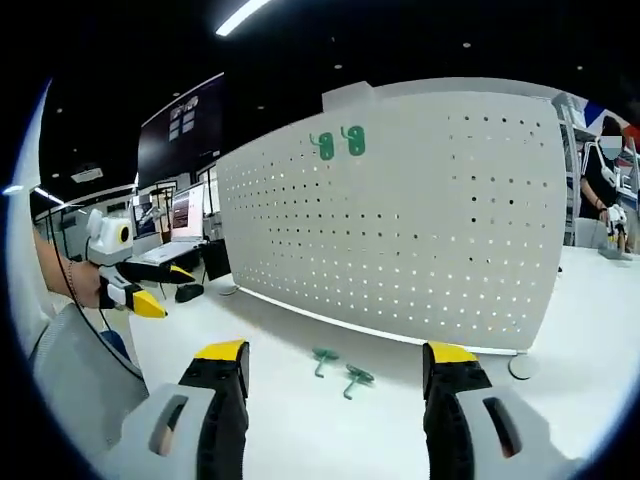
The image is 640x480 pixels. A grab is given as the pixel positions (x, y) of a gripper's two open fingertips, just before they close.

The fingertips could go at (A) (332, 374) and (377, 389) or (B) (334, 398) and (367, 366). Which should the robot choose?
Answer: B

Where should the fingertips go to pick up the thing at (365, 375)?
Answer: [[340, 399], [365, 367]]

